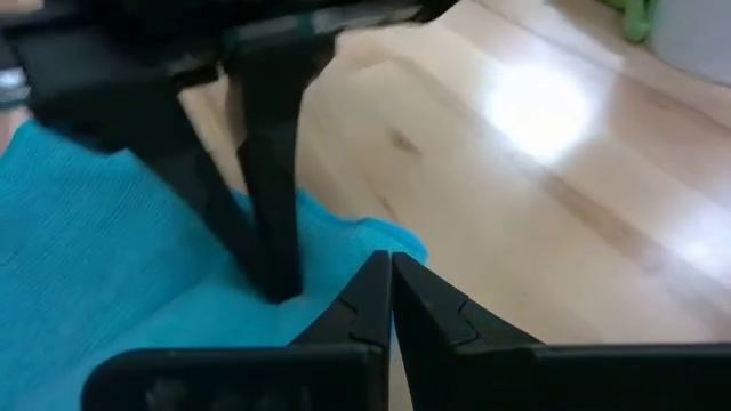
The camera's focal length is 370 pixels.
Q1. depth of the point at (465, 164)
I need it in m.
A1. It's 0.172 m away.

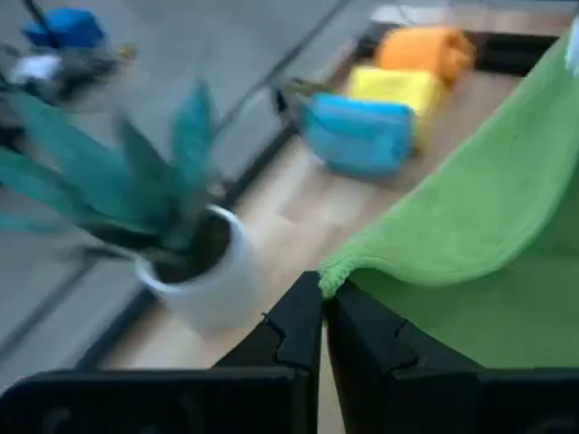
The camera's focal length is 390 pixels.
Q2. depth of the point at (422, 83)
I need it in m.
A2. It's 0.451 m away.

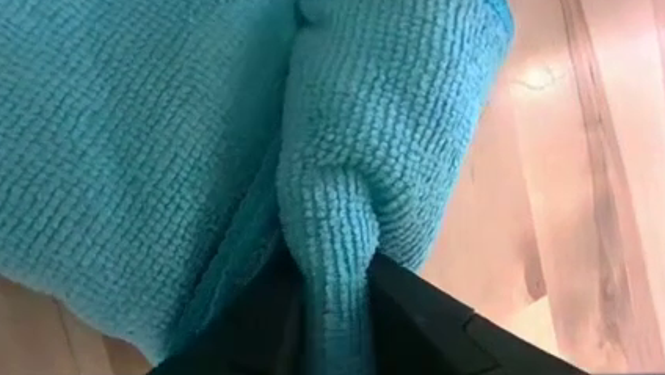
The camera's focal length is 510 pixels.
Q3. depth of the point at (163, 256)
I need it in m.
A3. It's 0.092 m away.

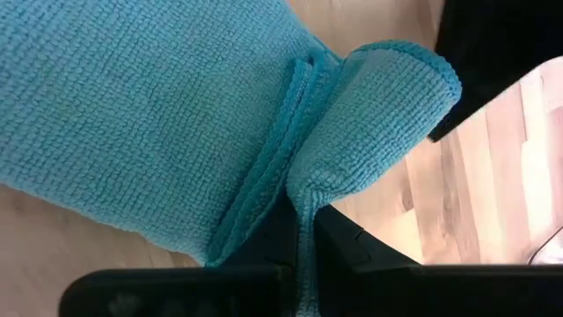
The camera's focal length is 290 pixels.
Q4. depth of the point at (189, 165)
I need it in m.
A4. It's 0.101 m away.

